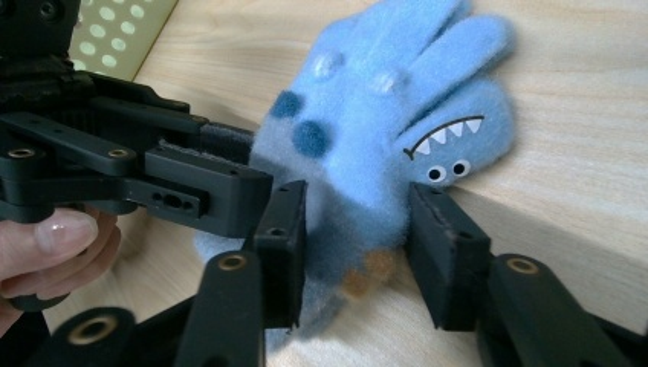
Estimate depth: the glove @ (382, 115). Maybe 4.3 inches.
Is the surface at (271, 25) or the surface at (344, 271) the nearer one? It looks like the surface at (344, 271) is nearer.
Please identify which of the surface at (298, 100) and the surface at (633, 115) is nearest the camera. The surface at (633, 115) is closest.
Which has the larger distance to the camera, the surface at (60, 277) or the surface at (378, 199)? The surface at (60, 277) lies farther out.
Give me the range from the camera to the surface at (320, 311). 4.4 inches.
What's the as-the-crow-flies distance from the surface at (633, 115) to the glove @ (382, 115)? Approximately 2.6 inches.
Estimate the real-world distance between the surface at (60, 277) and the surface at (344, 271). Somewhere around 5.0 inches.
What's the 3D distance the surface at (378, 199) to the surface at (271, 25)? I get 5.6 inches.
